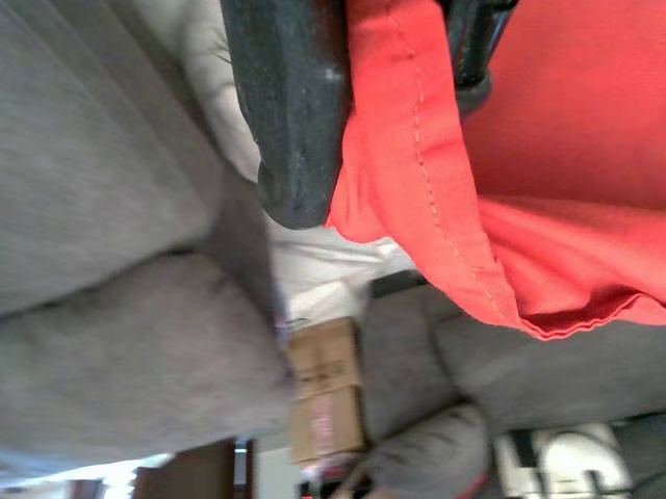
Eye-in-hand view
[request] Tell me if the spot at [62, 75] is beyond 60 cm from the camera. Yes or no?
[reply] no
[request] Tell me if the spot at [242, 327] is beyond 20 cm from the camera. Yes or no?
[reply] yes
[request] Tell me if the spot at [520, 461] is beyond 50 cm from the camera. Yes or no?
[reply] yes
